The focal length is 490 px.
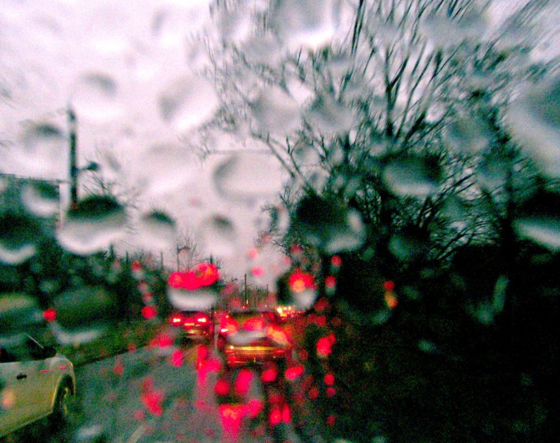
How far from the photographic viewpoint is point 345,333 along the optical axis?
60.2 ft

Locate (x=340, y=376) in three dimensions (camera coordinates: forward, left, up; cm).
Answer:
(1011, -128, -322)

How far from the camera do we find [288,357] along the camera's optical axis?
10953 mm

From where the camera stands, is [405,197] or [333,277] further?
[333,277]

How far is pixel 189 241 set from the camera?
41163mm

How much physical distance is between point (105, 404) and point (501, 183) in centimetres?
1112

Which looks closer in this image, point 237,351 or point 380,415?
point 380,415

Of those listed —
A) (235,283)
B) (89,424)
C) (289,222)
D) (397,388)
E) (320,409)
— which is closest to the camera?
(89,424)

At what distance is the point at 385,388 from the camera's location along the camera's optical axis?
783 cm

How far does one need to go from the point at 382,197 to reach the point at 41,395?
38.2ft

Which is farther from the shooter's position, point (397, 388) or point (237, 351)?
point (237, 351)

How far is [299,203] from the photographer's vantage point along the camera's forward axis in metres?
16.9

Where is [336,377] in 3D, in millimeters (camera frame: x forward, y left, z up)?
(10182, -1208, -3281)

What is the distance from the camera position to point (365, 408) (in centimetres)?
720

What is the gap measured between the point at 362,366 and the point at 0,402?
25.0ft

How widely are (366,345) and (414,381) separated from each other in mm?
5656

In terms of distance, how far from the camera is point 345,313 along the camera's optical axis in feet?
75.5

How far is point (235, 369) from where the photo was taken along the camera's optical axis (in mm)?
10766

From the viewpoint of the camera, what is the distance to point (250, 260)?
1133 centimetres

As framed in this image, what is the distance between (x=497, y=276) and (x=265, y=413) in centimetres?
745

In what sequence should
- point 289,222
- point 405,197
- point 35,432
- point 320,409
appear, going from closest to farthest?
point 35,432
point 320,409
point 405,197
point 289,222

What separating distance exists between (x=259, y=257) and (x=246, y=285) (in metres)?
0.70

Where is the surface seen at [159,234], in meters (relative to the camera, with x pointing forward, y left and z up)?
(31.35, 7.79, -0.82)
